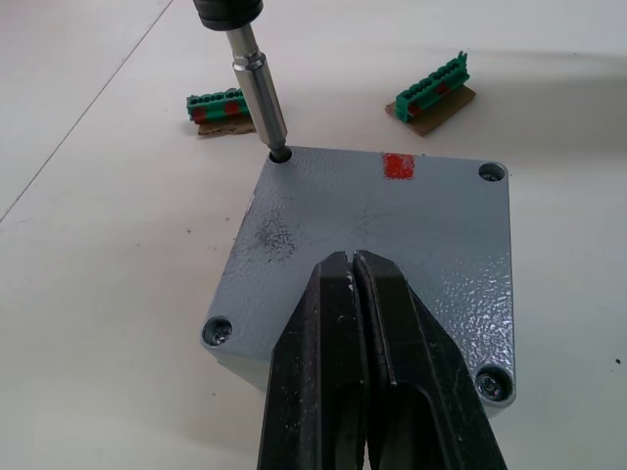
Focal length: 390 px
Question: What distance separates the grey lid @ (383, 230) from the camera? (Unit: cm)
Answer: 11.1 cm

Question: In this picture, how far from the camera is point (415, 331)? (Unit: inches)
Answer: 2.6 in

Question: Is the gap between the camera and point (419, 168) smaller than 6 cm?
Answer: no

